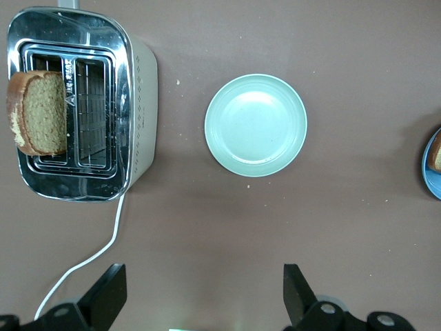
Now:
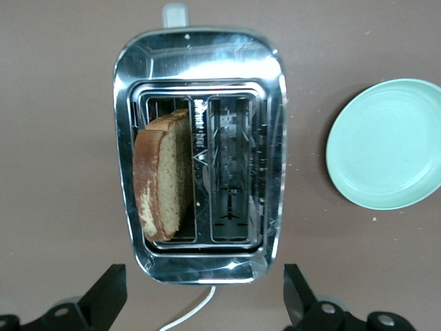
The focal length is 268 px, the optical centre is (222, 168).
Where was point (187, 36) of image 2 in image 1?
[59, 13]
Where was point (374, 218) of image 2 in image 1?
[248, 186]
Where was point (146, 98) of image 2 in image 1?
[30, 53]
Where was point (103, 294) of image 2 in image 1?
on the gripper
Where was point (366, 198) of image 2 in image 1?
[238, 167]
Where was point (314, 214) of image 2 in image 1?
[200, 177]
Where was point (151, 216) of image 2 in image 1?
[19, 129]
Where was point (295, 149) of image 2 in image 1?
[185, 122]
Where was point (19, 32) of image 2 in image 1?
out of view
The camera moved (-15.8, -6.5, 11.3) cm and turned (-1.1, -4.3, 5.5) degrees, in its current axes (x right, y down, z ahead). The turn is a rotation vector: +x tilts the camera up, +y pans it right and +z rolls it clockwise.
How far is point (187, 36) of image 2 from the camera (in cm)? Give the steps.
Match in image 1: (59, 13)
Lens distortion: small
Corrected for the turn = (59, 13) rotated by (1.1, 4.3, -5.5) degrees = (70, 28)
Shift in x = 70 - 187 = -117 px
Pixels from centre = 70 - 222 = -152 px
Depth = (focal length × move right - pixels from centre × move ahead) / shift = (268 × (-15.8) - (-152) × 11.3) / (-117) = (-4234.4 - (-1717.6)) / (-117) = -2516.8 / (-117) = 21.5 cm
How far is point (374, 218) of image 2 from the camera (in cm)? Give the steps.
Match in image 1: (248, 186)
Lens distortion: small
Corrected for the turn = (248, 186) rotated by (1.1, 4.3, -5.5) degrees = (270, 177)
Shift in x = 270 - 374 = -104 px
Pixels from centre = 270 - 222 = 48 px
Depth = (focal length × move right - pixels from centre × move ahead) / shift = (268 × (-15.8) - 48 × 11.3) / (-104) = (-4234.4 - 542.4) / (-104) = -4776.8 / (-104) = 45.9 cm
